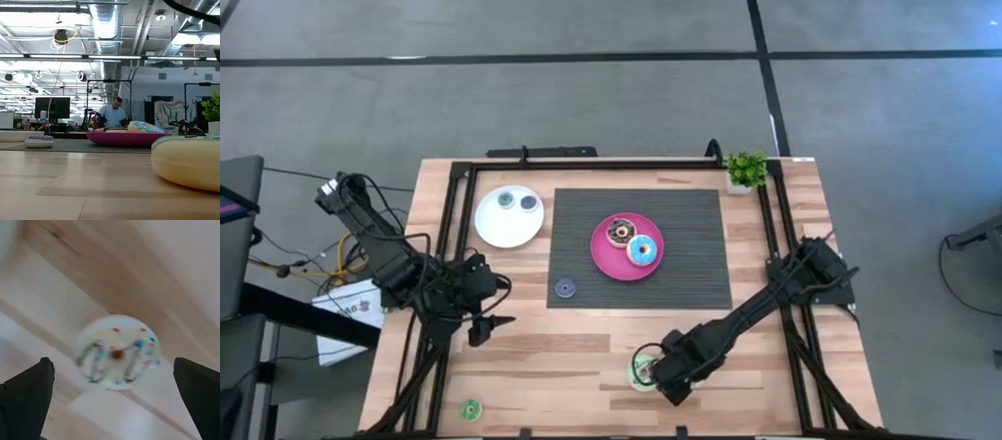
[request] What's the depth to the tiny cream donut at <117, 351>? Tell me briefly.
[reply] Close to 11 centimeters.
